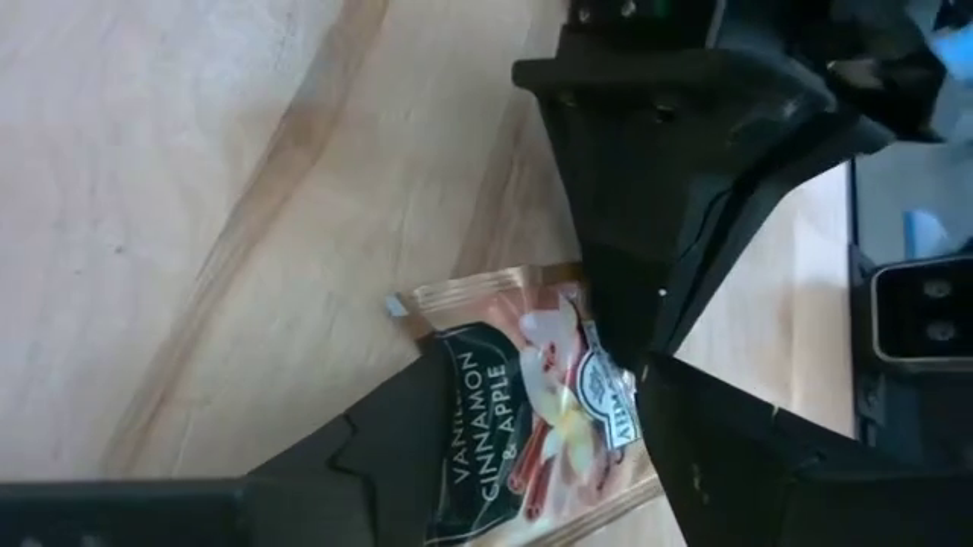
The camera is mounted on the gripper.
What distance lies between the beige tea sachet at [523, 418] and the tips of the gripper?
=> Estimated at 1.5 centimetres.
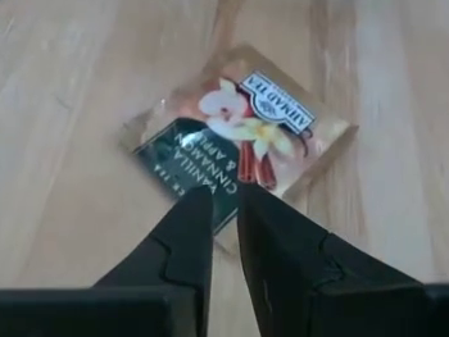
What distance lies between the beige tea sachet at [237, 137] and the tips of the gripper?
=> Estimated at 5.8 centimetres.
